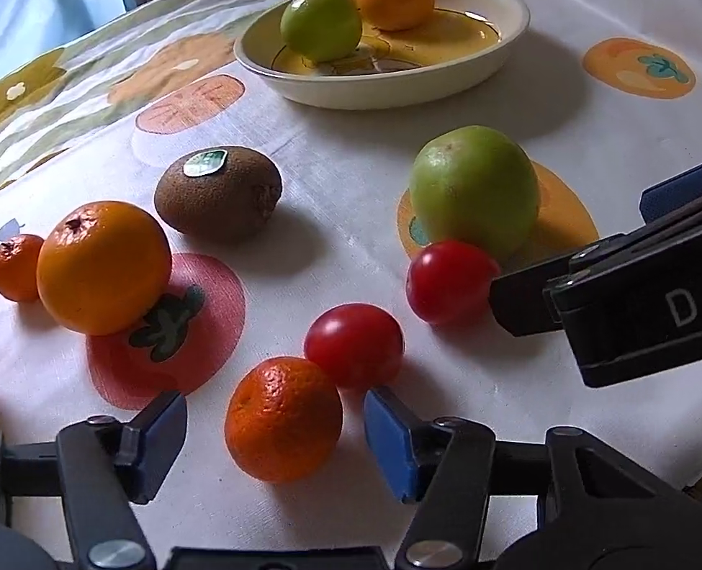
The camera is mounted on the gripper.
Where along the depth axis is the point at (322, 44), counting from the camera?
Approximately 13.0 inches.
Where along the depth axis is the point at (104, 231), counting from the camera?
Approximately 7.9 inches.
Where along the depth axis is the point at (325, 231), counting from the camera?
Approximately 9.7 inches.
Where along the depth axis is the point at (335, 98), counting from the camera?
Approximately 11.4 inches.
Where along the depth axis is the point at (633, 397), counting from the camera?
Approximately 6.5 inches.
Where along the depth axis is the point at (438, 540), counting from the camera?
Approximately 2.6 inches.
